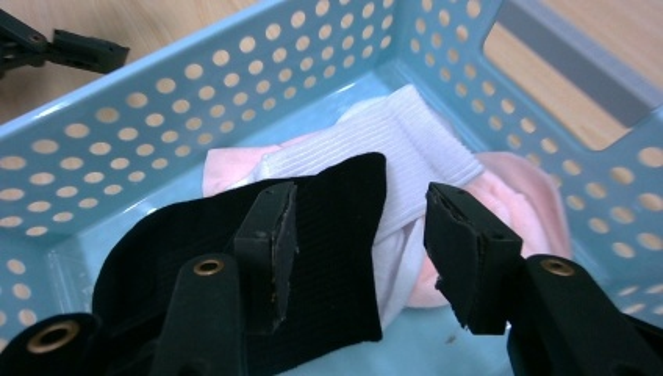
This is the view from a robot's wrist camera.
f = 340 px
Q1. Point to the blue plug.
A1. There isn't a blue plug in this view.

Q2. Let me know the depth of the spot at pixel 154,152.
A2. 7.6 inches

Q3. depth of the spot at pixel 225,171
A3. 8.3 inches

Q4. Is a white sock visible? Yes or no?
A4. yes

